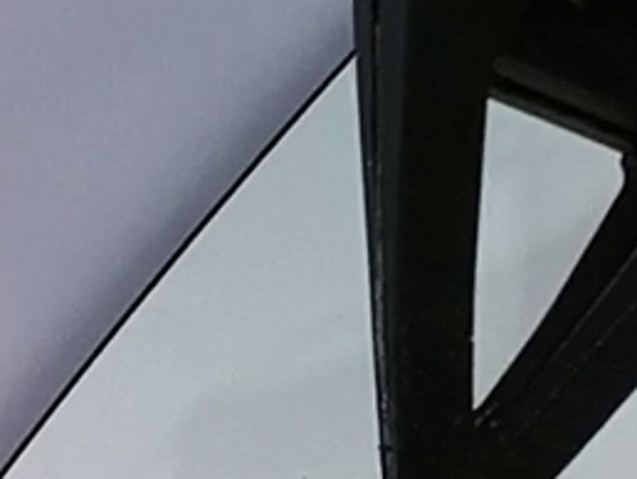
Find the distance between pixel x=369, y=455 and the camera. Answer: About 18.2 in
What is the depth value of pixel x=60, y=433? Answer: About 24.5 in
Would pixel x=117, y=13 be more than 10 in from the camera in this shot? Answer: Yes
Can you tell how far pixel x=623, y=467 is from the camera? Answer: About 14.8 in
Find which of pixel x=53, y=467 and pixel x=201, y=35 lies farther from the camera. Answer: Pixel x=201, y=35
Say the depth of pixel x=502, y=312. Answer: About 18.8 in
